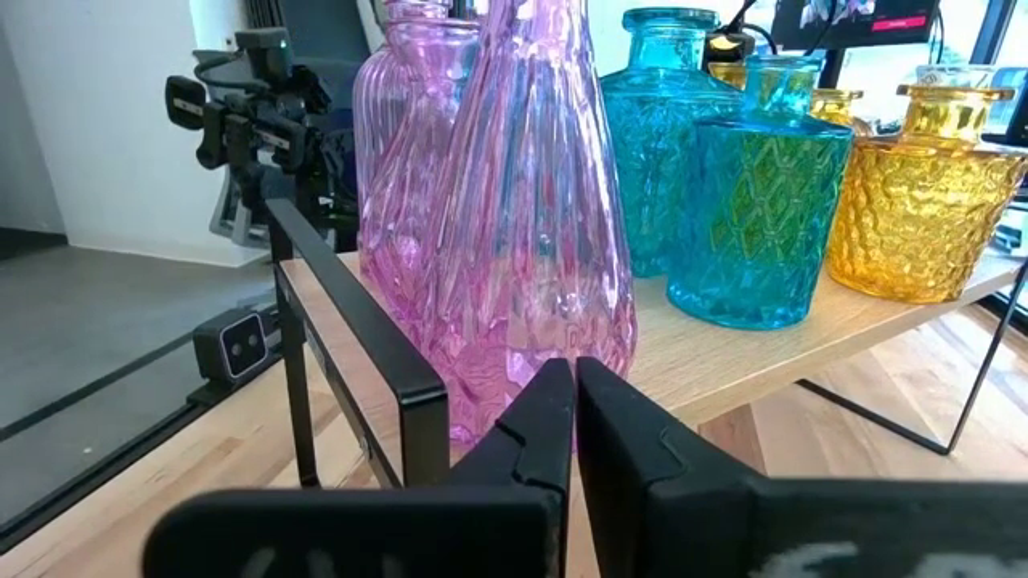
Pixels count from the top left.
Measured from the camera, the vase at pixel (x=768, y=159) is 199 mm away.
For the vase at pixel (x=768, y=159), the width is 55 mm.
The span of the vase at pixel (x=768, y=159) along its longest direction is 111 mm.
